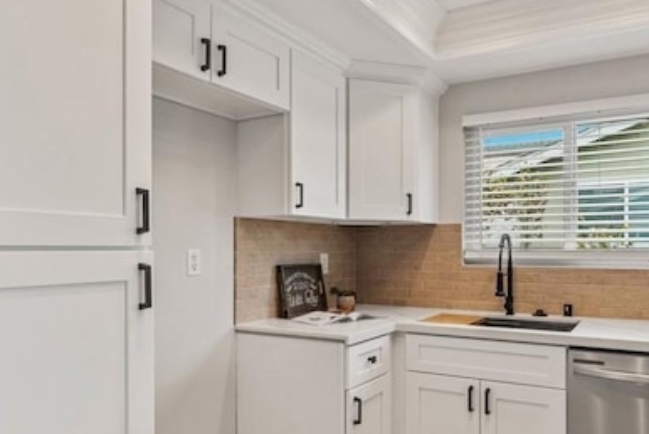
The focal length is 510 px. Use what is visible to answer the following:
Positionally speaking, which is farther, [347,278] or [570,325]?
[347,278]

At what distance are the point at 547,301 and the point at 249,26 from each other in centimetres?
206

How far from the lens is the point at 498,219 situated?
2963 mm

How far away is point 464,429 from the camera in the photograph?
2.30 metres

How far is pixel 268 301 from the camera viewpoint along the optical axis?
2690 millimetres

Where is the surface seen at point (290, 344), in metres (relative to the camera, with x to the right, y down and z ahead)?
(-0.15, 0.59, 2.34)

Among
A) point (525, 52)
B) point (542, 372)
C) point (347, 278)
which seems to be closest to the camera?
point (542, 372)

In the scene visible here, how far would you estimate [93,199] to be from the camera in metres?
1.28

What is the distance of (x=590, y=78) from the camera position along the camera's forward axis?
266 centimetres

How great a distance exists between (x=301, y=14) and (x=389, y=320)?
58.7 inches

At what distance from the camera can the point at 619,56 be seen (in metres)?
2.55

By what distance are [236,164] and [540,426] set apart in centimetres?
187

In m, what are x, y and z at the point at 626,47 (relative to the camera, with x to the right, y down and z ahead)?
(1.52, -0.85, 2.44)

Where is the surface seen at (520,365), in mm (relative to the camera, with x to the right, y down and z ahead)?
(886, 671, 2175)

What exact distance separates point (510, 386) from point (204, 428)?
1400mm

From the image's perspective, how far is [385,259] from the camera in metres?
3.29

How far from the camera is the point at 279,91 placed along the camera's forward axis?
2.34m

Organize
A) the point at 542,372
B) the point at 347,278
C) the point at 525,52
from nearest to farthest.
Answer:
1. the point at 542,372
2. the point at 525,52
3. the point at 347,278

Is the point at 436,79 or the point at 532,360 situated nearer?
the point at 532,360

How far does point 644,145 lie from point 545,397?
144 centimetres

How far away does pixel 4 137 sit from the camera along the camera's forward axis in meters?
1.13

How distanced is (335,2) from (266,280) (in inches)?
54.0

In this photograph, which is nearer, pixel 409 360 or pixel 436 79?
pixel 409 360
